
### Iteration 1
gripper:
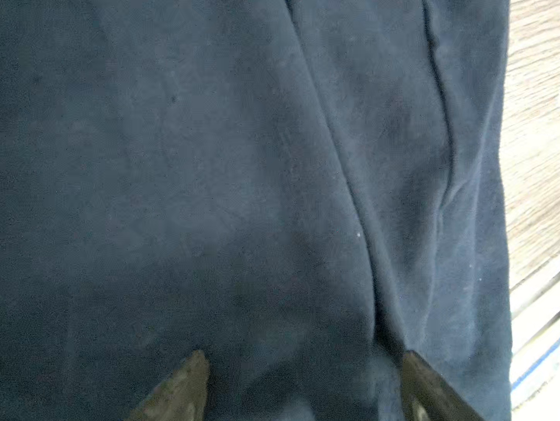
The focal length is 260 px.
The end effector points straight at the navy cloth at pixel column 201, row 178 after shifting 31 mm to the left and 61 mm up.

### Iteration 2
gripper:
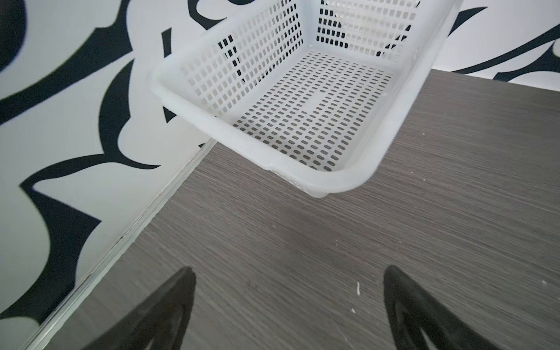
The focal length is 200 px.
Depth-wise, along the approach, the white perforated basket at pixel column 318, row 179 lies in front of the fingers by 54 mm.
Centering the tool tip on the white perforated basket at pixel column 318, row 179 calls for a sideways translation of 25 mm to the right.
